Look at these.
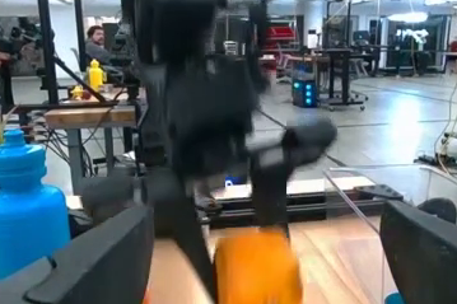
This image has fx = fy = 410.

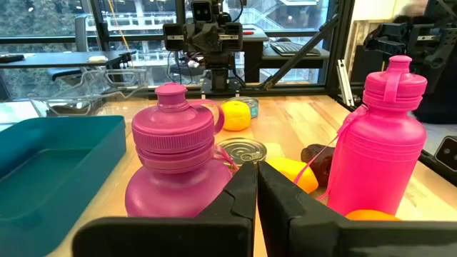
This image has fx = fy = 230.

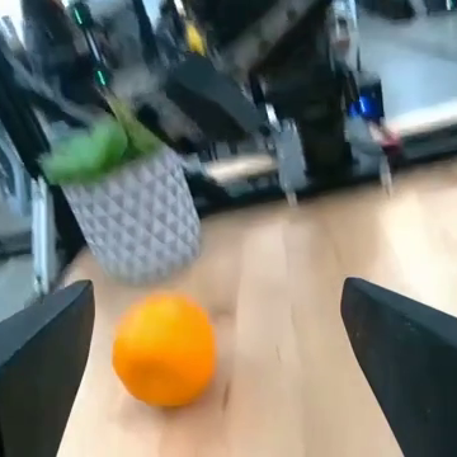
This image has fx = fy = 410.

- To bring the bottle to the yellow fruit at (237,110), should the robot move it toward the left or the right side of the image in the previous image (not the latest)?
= left
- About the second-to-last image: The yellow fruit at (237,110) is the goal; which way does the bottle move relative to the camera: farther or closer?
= farther
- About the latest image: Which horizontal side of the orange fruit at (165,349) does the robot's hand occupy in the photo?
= right
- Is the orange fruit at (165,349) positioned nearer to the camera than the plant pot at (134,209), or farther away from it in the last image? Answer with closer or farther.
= closer
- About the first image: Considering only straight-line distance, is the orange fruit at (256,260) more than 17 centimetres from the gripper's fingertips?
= No.
